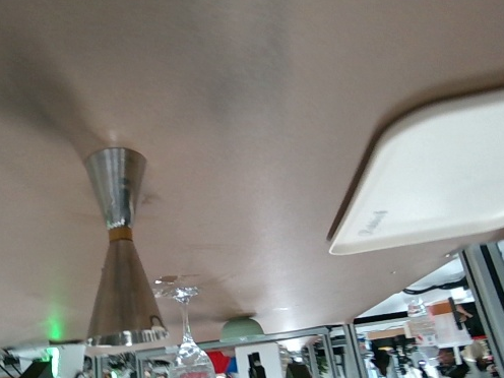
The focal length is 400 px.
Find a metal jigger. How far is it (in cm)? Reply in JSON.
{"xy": [126, 318], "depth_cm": 20.7}
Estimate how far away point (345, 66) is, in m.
0.198
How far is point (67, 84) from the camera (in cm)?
18.8
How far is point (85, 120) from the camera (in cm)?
21.5
